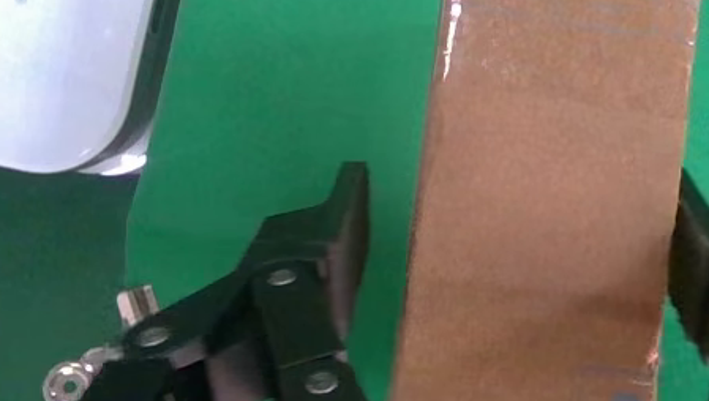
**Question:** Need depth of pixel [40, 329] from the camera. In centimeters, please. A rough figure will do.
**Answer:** 128 centimeters.

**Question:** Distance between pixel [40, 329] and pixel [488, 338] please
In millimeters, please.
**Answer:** 1285 millimeters.

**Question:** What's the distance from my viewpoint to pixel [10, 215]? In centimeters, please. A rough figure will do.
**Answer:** 129 centimeters.

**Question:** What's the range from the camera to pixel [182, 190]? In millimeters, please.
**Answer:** 444 millimeters.

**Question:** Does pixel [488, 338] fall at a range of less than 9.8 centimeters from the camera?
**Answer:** No.

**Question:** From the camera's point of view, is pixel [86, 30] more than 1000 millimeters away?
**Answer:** No.

